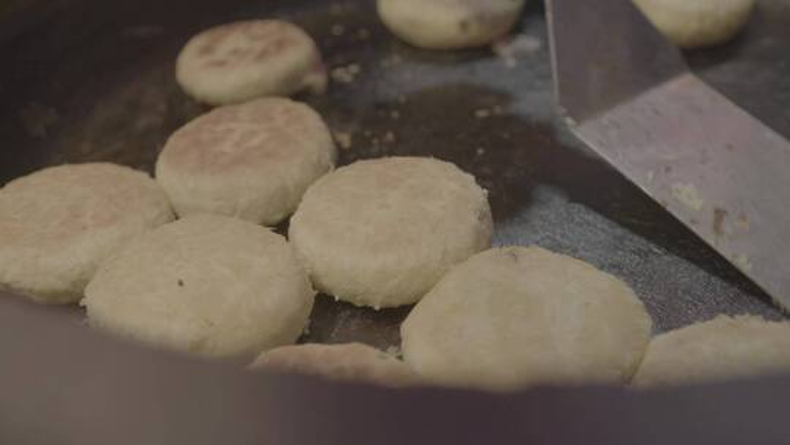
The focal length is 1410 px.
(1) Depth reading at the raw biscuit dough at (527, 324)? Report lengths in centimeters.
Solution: 42.0
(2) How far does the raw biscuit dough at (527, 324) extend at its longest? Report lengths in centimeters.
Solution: 7.5
